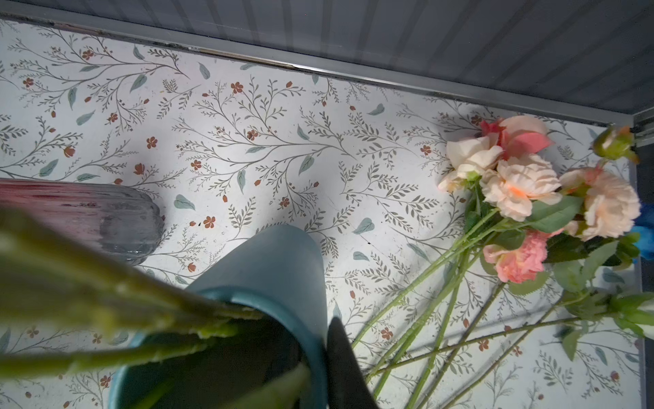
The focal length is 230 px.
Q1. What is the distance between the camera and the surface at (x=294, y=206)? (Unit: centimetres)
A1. Around 32.2 centimetres.

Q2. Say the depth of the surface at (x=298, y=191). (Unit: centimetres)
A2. Estimated at 32.5 centimetres.

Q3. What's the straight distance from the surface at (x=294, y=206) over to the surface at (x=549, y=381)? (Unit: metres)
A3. Straight line: 0.396 metres.

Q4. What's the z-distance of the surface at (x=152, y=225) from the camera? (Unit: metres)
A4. It's roughly 0.290 metres from the lens.

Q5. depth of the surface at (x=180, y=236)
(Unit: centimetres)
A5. Around 31.4 centimetres.

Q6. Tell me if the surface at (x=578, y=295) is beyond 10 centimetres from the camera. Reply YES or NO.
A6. YES

